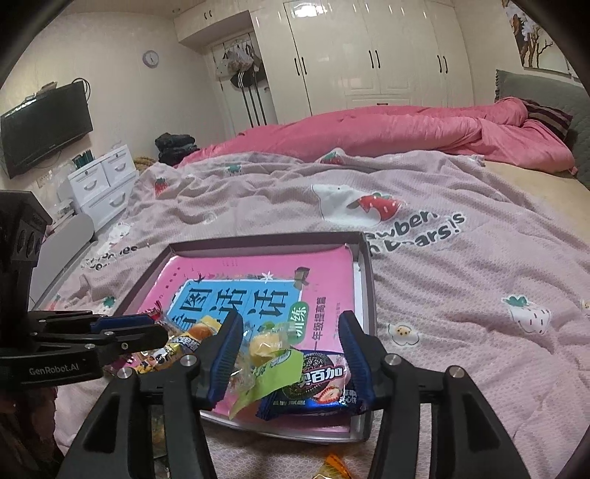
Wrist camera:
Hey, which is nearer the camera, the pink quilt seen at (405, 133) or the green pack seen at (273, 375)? The nearer one is the green pack.
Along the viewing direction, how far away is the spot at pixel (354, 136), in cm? Close to 56.1 centimeters.
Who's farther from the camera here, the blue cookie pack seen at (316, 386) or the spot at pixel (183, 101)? The farther one is the spot at pixel (183, 101).
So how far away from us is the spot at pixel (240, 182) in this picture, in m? 0.490 meters.
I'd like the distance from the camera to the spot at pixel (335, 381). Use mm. Estimated at 135 millimeters.
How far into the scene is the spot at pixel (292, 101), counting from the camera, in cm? It's roughly 206.2 centimeters from the lens.
